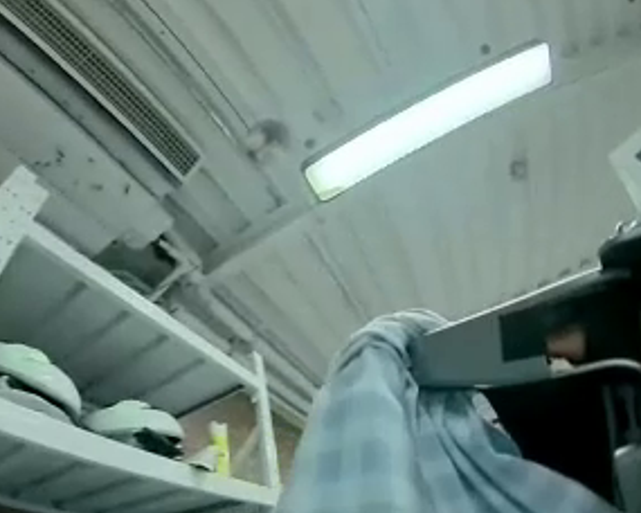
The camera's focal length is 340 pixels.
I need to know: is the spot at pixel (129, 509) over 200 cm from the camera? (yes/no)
no
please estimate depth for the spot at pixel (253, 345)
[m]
1.966 m
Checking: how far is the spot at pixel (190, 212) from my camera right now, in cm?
180.0 cm
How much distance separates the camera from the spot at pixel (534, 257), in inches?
107.5 in
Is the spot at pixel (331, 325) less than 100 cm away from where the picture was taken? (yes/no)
no
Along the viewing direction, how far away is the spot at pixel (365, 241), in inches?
88.3 in
